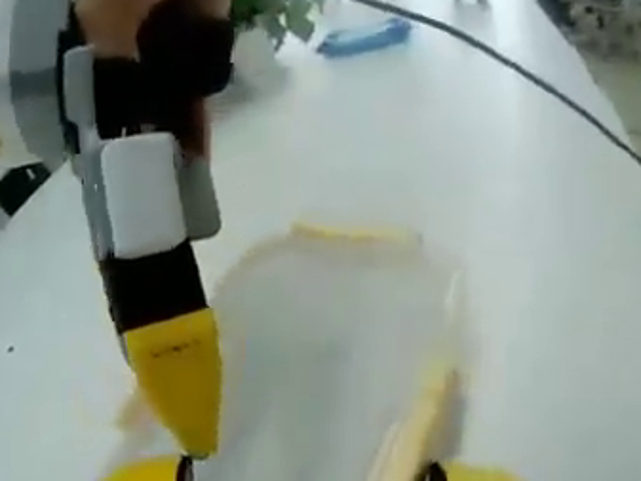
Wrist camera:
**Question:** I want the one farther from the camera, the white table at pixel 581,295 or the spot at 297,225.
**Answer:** spot at 297,225

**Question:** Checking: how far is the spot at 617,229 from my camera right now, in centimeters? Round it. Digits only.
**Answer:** 21

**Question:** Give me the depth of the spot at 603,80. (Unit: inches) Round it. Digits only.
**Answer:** 89

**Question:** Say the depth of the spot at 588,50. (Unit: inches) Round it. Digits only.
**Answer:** 106

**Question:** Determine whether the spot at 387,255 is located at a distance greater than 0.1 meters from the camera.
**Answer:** yes

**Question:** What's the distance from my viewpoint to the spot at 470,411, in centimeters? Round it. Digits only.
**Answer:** 17

